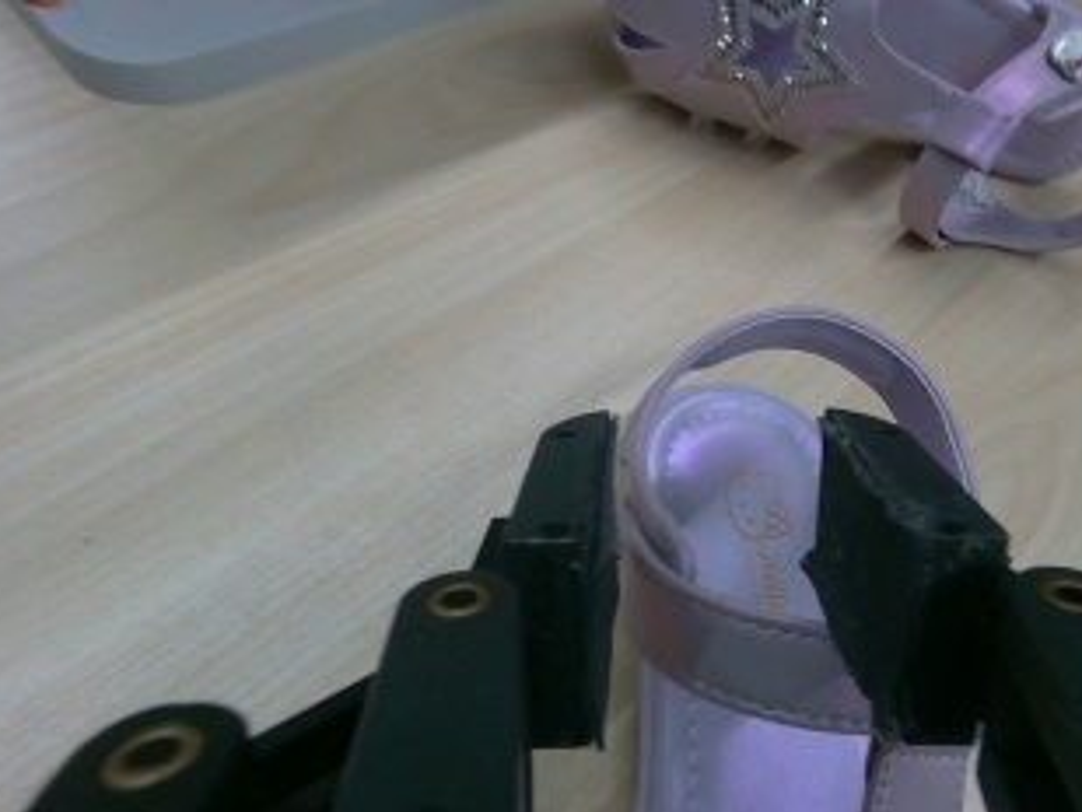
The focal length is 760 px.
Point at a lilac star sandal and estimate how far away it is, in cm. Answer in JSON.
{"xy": [1010, 82], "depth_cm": 20.3}
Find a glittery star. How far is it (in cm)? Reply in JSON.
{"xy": [775, 61], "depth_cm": 20.7}
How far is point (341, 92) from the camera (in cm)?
21.5
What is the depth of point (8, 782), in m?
0.122
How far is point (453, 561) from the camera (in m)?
0.157
